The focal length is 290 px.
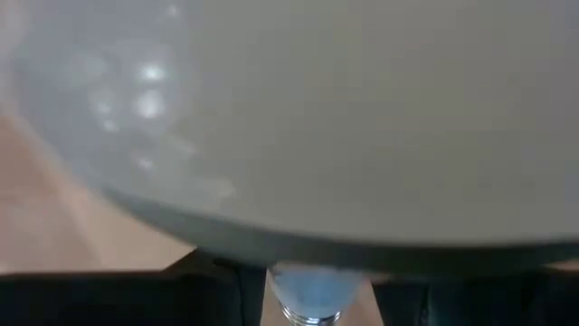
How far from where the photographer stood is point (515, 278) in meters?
0.043

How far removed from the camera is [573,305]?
3.6 cm

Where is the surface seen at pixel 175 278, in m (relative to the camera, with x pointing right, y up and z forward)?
(-0.014, -0.015, 0.037)

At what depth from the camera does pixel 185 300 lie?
35mm

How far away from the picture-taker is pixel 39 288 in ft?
0.113

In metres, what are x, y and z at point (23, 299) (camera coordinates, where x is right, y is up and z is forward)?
(-0.031, -0.016, 0.035)

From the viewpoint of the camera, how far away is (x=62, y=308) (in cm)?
3.5

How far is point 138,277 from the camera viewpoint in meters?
0.035

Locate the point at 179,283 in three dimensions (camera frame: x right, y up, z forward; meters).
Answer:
(-0.013, -0.014, 0.034)

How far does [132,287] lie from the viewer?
0.035 metres

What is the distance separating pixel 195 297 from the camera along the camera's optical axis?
37 millimetres

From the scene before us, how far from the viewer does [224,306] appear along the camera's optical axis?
0.050 metres
